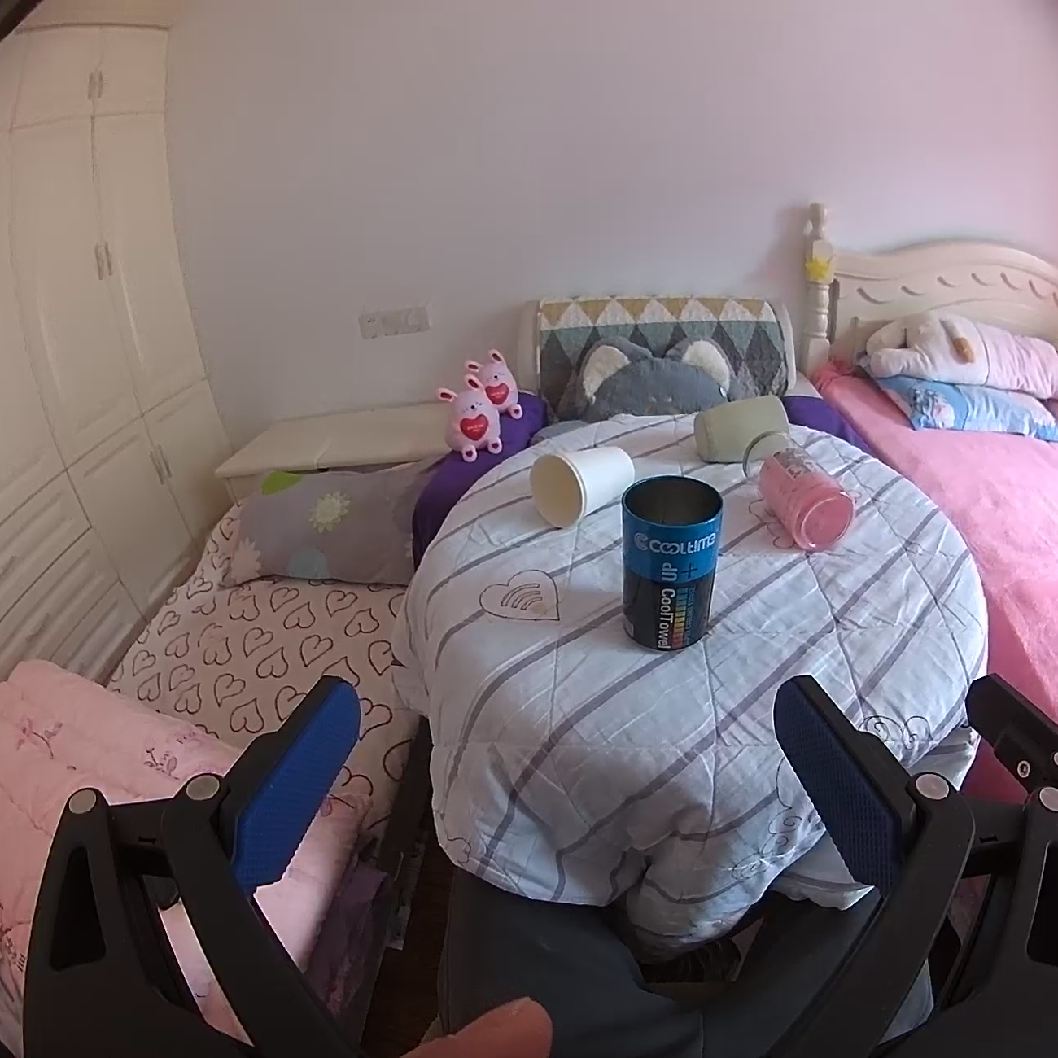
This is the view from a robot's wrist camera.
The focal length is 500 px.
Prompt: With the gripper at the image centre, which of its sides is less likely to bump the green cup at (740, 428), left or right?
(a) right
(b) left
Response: (b)

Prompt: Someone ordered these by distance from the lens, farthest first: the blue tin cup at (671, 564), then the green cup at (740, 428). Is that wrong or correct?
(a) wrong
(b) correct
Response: (a)

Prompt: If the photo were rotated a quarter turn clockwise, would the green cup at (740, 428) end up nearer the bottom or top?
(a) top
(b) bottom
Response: (b)

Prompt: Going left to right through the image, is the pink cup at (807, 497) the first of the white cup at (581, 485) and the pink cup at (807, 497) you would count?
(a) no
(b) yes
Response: (a)

